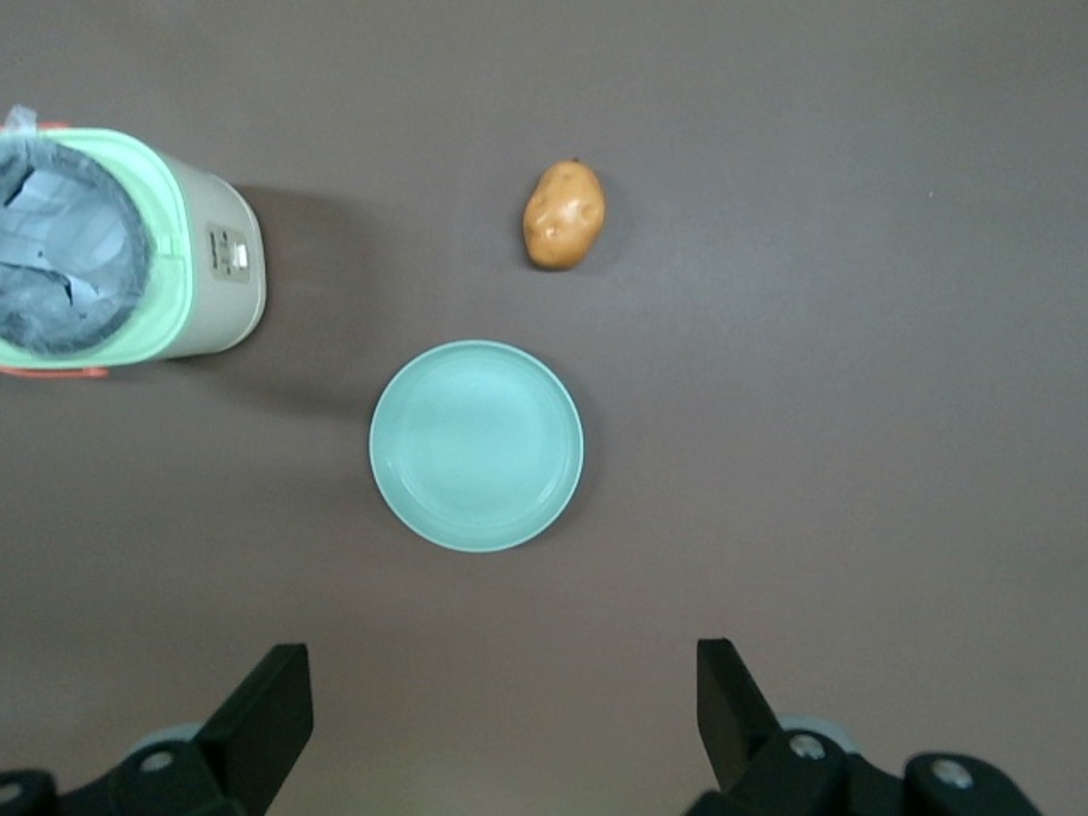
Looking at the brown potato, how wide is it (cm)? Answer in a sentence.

Edge to edge, the brown potato spans 6.4 cm.

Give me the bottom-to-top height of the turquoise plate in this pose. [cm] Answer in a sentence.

In this pose, the height of the turquoise plate is 1.8 cm.

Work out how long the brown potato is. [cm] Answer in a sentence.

The estimated length of the brown potato is 9.1 cm.

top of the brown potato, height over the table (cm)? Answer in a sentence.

The top of the brown potato is 5.7 cm above the table.

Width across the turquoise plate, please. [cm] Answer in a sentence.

For the turquoise plate, the width is 19.7 cm.

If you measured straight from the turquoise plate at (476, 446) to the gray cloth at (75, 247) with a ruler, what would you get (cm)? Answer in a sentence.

Taking depth into account, the turquoise plate at (476, 446) and the gray cloth at (75, 247) are 34.7 cm apart.

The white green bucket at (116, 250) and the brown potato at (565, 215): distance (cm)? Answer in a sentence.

The straight-line distance between the white green bucket at (116, 250) and the brown potato at (565, 215) is 33.5 cm.

